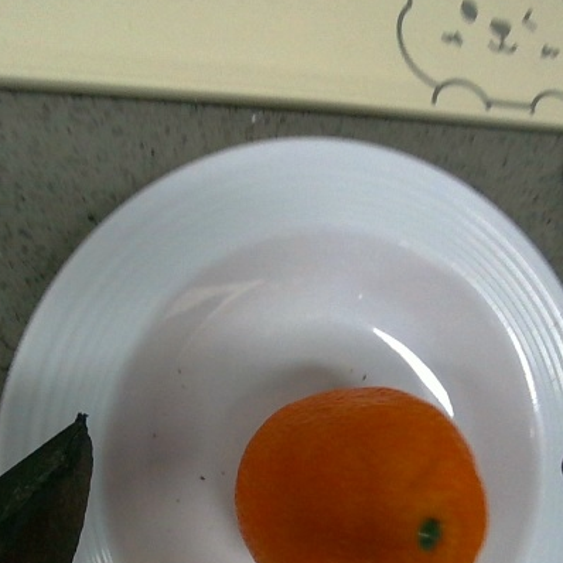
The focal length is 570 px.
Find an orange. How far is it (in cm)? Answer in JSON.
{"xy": [361, 497], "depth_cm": 13.8}
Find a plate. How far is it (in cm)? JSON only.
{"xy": [282, 270], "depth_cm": 20.1}
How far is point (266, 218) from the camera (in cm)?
19.2
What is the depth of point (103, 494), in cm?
16.6
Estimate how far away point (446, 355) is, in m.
0.216
